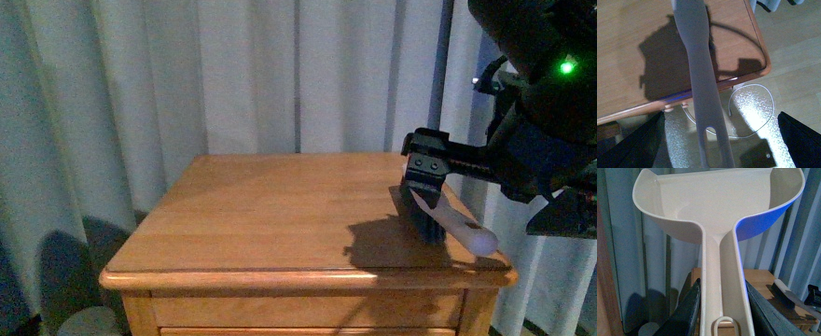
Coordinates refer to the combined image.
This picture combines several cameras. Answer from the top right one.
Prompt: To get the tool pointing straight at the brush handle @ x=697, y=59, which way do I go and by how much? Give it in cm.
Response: 2.1 centimeters to the left; 2.0 centimeters up

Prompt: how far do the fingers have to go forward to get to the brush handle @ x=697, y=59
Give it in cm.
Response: 6.5 centimeters

